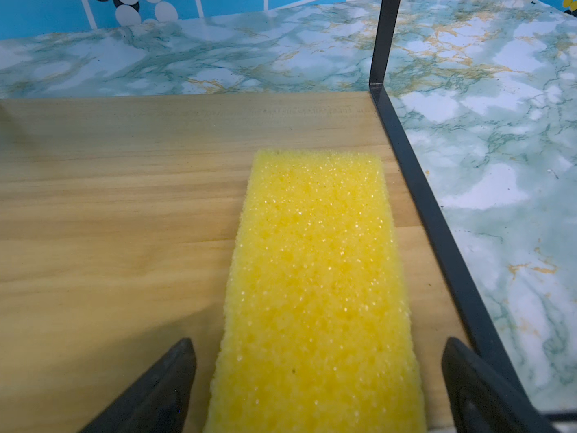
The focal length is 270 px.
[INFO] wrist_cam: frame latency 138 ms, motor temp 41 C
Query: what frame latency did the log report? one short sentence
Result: The log reported a frame latency of 138 ms.
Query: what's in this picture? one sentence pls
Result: A yellow sponge-like block lies on a wooden board with a black frame, with a marble-patterned surface around it and dark gripper fingertips at the bottom edge.
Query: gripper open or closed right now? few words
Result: Open, fingers apart
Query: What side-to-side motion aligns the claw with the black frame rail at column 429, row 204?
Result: Estimate: 6.4 centimeters to the right.
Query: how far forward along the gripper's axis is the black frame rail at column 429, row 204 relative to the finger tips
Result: That'd be 7.3 centimeters.
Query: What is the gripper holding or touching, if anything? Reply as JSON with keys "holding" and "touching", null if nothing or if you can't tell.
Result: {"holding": null, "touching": null}
